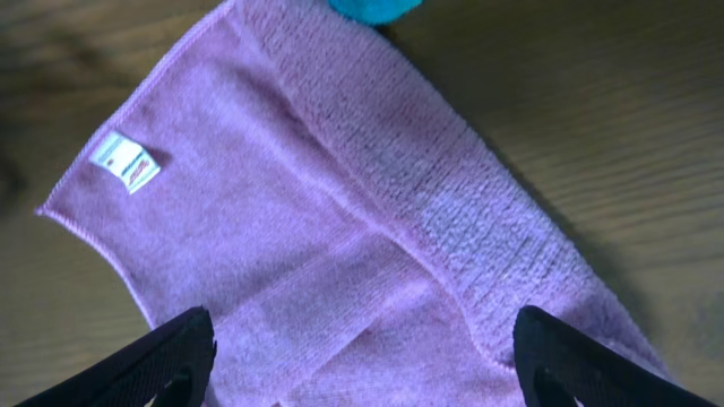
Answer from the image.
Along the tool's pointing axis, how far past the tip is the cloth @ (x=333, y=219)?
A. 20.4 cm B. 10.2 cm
B. 10.2 cm

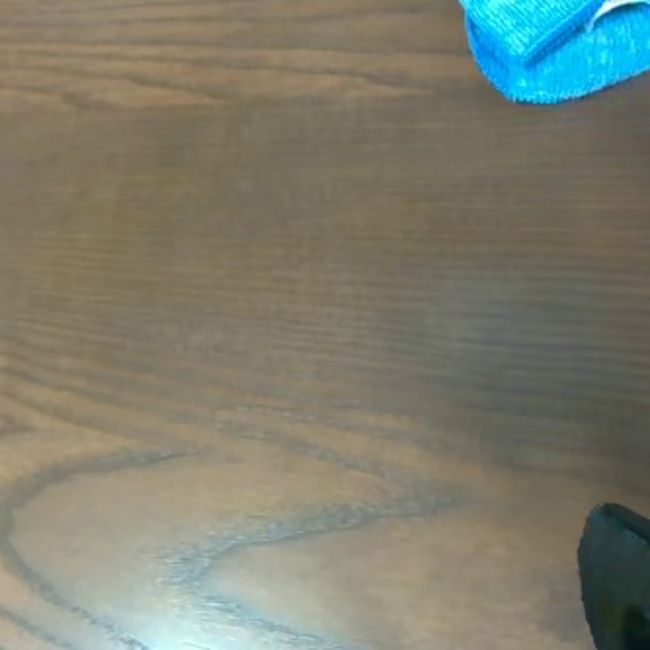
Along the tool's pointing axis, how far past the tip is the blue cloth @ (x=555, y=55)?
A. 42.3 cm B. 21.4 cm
B. 21.4 cm

